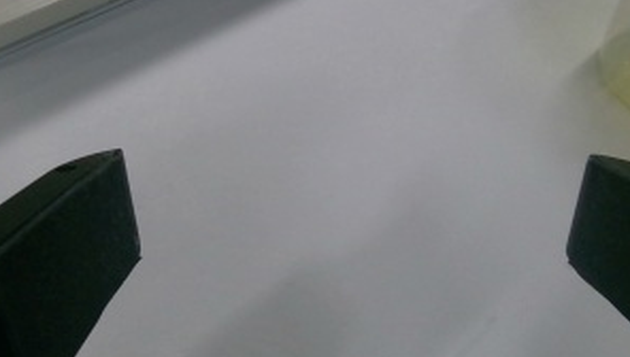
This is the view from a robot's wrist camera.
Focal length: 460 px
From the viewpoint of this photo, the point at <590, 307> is 15 cm away.
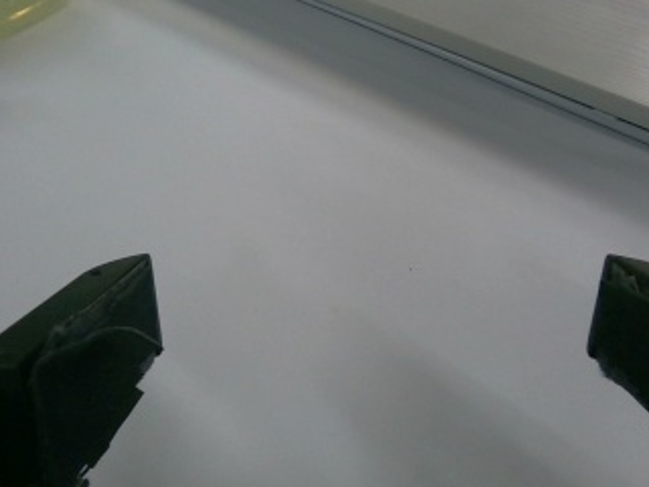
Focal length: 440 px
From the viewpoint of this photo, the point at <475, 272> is 16 cm away.
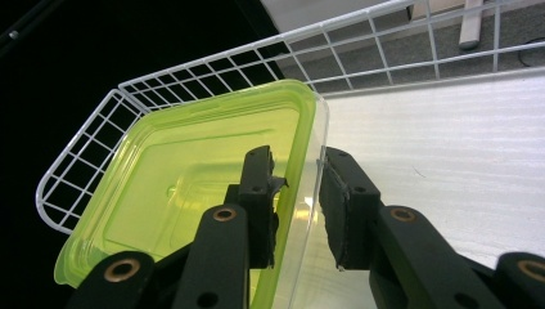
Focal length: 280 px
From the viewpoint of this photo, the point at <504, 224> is 10 cm away.
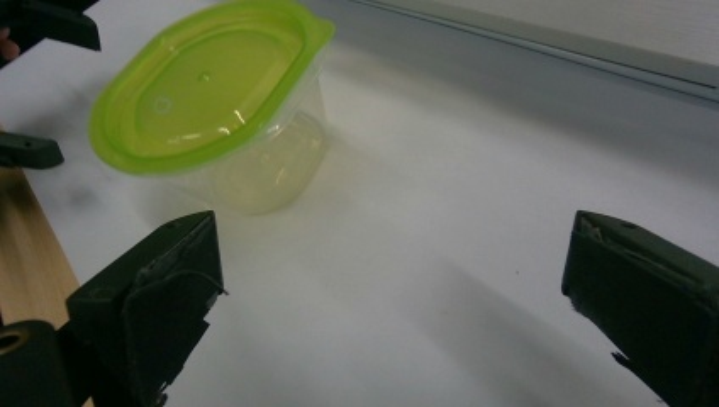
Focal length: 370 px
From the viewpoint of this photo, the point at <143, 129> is 15 cm away.
